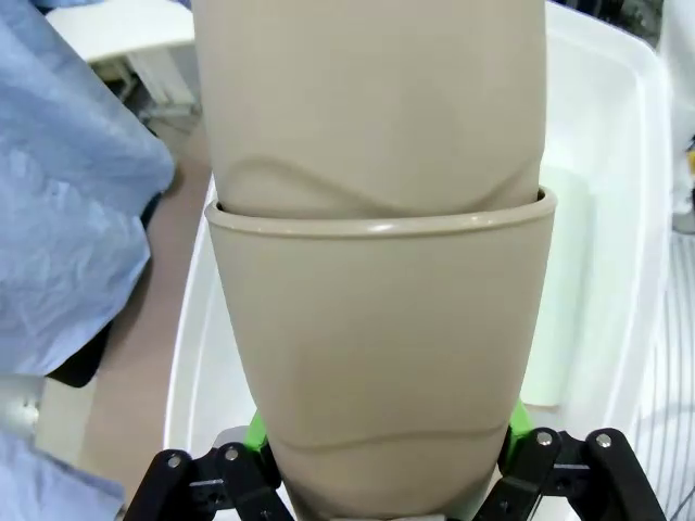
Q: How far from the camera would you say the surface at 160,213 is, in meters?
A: 0.527
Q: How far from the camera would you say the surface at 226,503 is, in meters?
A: 0.089
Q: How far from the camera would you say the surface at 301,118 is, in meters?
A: 0.059
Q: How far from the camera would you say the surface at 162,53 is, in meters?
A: 1.615
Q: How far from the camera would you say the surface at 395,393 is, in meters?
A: 0.074
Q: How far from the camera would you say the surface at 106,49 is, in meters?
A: 0.809
